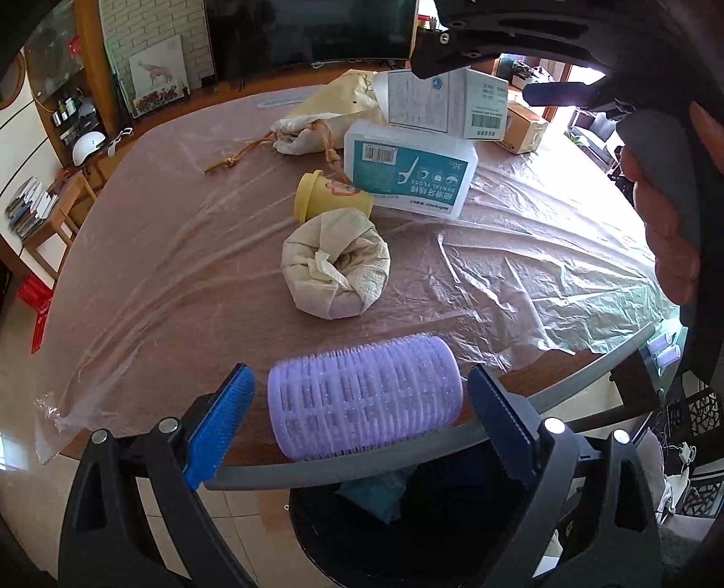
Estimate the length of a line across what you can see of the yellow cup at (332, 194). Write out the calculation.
Physical size ≈ 4.0 cm
Endpoints: (294, 198), (365, 191)
Apparent size = √((365 − 294)² + (198 − 191)²) = 71 px
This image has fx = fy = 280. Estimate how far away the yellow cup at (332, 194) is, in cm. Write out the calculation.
Depth = focal length × physical size ÷ apparent size = 280 × 4.0 ÷ 71 = 15.8 cm
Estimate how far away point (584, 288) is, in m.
0.155
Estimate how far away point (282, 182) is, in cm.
19.3
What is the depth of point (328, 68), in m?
1.323
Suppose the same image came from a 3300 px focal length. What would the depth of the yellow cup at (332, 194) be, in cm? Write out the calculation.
Depth = focal length × physical size ÷ apparent size = 3300 × 4.0 ÷ 71 = 185.9 cm
